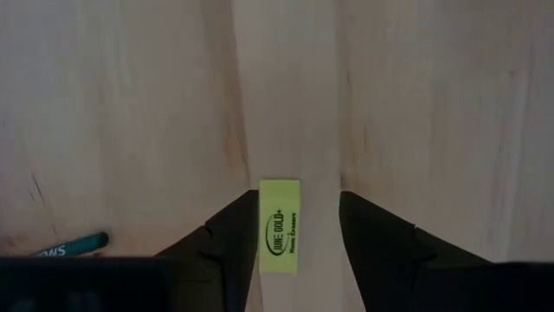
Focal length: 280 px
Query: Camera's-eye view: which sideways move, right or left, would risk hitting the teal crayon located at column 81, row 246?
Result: Left
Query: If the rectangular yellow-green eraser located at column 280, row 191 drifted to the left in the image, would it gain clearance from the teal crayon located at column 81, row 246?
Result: No
